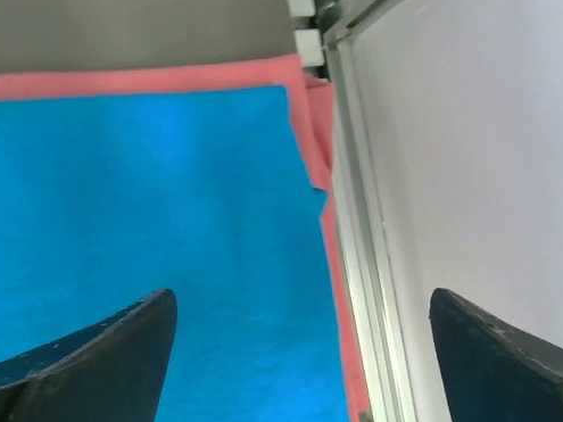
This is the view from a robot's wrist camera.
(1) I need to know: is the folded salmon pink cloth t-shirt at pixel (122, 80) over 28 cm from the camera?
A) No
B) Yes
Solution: A
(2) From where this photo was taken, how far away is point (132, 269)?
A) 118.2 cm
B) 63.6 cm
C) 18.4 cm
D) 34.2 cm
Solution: C
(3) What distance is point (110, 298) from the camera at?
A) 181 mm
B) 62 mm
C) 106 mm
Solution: A
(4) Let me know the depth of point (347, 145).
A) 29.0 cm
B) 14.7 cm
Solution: A
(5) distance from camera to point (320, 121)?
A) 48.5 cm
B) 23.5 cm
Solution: B
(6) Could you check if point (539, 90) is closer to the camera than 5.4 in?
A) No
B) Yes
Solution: A
